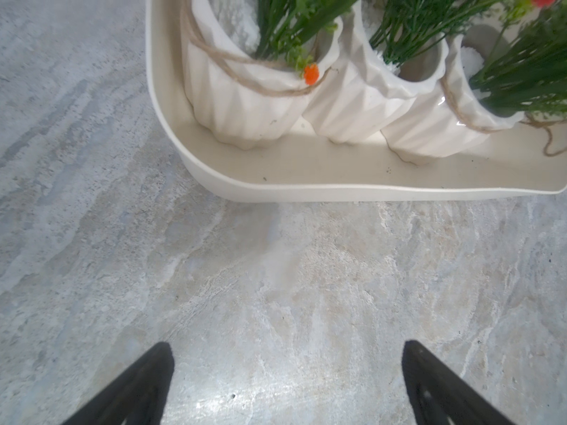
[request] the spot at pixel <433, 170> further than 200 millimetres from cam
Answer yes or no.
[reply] Yes.
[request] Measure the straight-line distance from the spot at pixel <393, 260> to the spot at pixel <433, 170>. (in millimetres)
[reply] roughly 109 millimetres
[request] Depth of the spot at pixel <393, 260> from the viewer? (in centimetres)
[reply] Looks like 23.3 centimetres.
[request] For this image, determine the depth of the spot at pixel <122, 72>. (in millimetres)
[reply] That's 171 millimetres.
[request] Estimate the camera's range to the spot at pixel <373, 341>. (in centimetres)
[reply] The spot at pixel <373, 341> sits about 21.5 centimetres away.
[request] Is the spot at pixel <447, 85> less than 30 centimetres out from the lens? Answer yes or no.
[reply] Yes.
